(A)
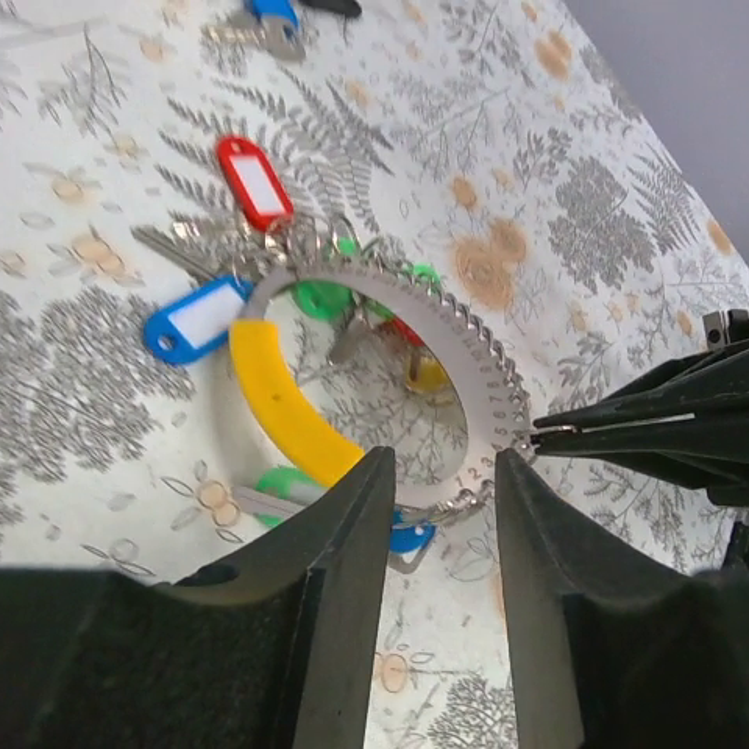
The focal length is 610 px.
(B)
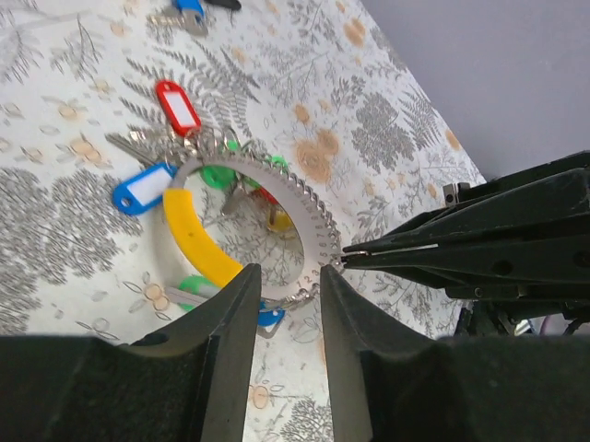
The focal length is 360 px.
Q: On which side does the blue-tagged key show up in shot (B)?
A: left
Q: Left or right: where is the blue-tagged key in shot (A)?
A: left
